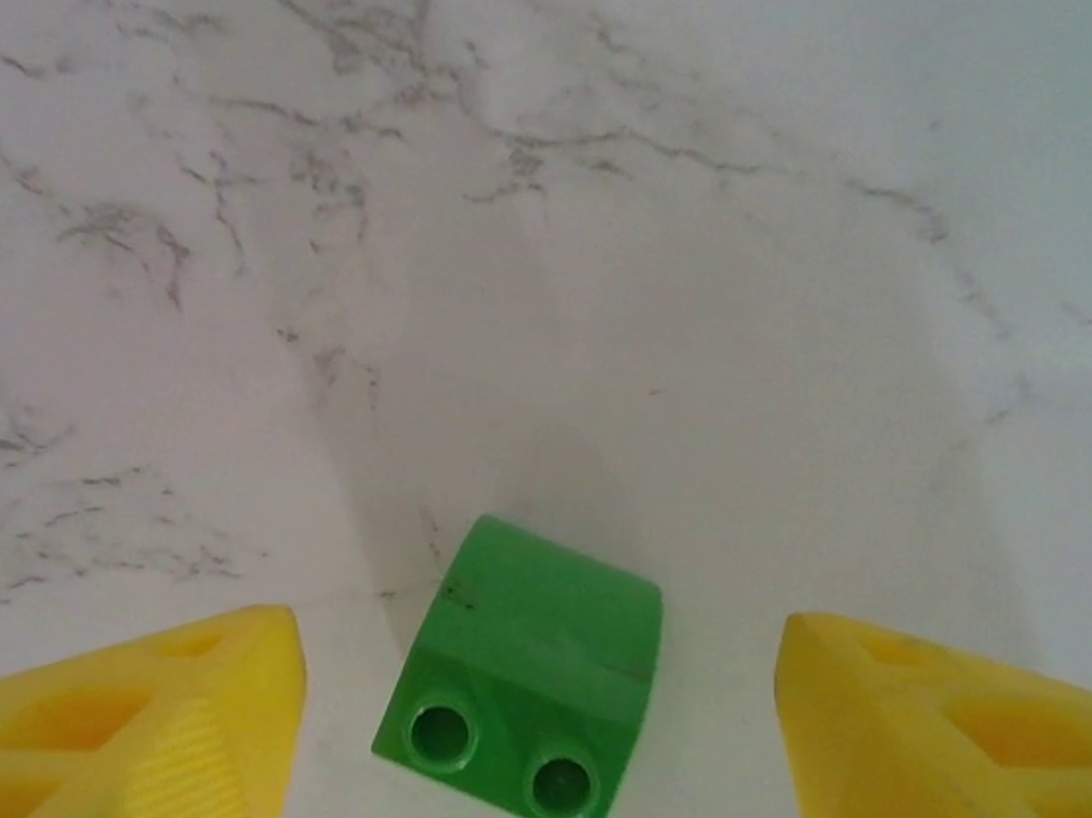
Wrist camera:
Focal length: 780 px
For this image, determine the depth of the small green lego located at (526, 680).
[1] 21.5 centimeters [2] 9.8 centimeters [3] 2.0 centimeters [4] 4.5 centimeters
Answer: 2
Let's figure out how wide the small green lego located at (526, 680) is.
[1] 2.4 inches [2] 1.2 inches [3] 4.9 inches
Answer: 2
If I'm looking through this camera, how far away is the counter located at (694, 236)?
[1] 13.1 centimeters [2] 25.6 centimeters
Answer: 1
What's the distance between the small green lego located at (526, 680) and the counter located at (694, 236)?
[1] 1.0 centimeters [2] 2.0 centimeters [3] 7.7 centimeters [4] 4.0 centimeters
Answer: 3
